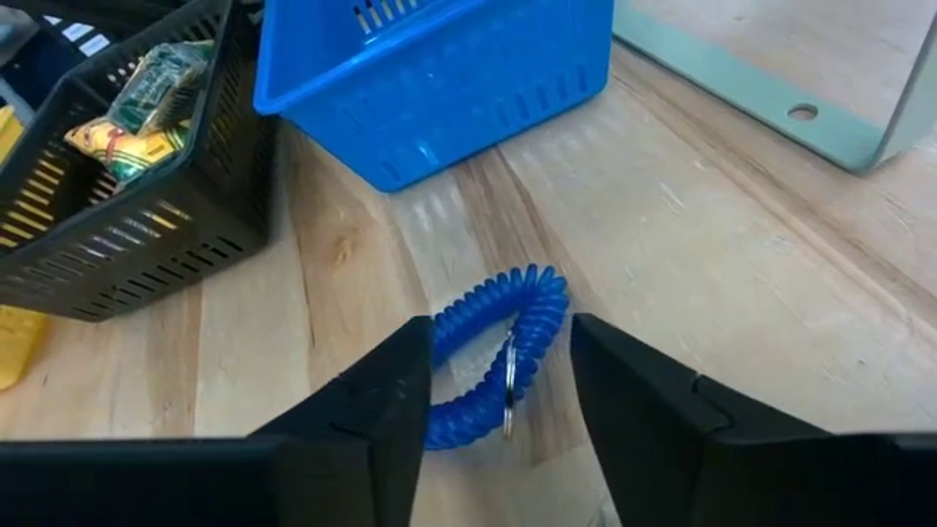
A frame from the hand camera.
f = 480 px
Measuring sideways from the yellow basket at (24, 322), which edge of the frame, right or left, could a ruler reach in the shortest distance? Left
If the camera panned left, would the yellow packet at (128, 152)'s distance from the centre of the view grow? No
